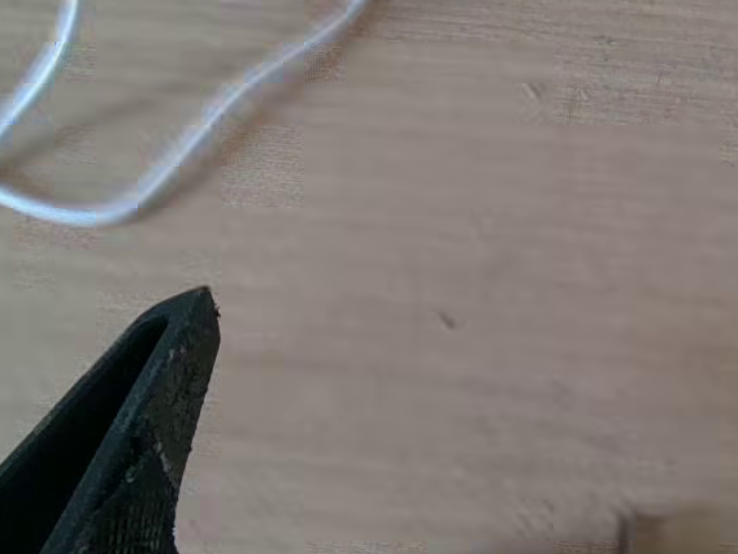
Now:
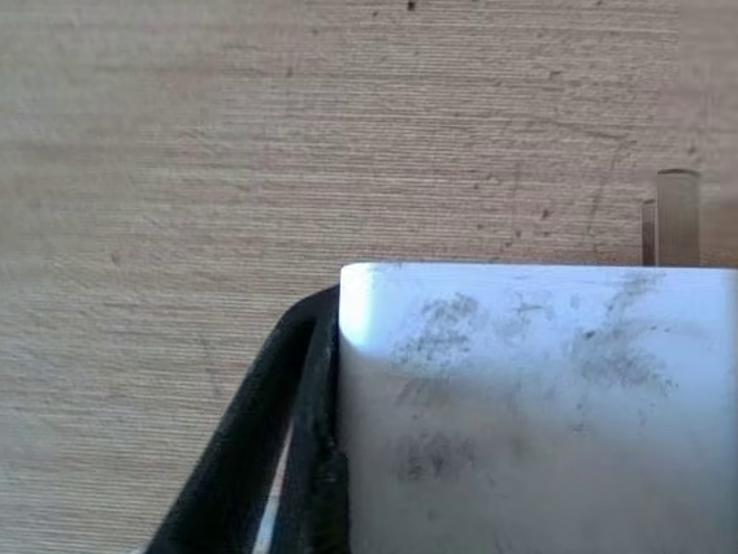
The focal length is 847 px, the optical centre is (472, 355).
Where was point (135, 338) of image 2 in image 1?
out of view
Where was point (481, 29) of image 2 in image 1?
[504, 346]
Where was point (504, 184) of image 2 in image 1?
[519, 479]
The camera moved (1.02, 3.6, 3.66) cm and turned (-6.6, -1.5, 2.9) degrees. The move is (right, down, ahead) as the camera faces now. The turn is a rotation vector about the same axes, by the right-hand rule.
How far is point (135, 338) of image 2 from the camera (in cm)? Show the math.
In image 1: out of view, so can't triangulate
Estimated depth ≈ 15.2 cm
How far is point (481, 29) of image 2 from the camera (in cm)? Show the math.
In image 1: (504, 346)
Lens distortion: small
Without the rotation = (504, 346) rotated by (6.6, 1.5, -2.9) degrees = (524, 246)
Parallax in y = 246 − 29 = 217 px
Pixels from centre = 246 − 355 = -109 px
Depth = (focal length × move down − pixels from centre × move ahead) ÷ parallax = (847 × 3.6 − (-109) × 3.66) ÷ 217 = (3049.2 − (-398.94)) ÷ 217 = 3448.14 ÷ 217 = 15.9 cm
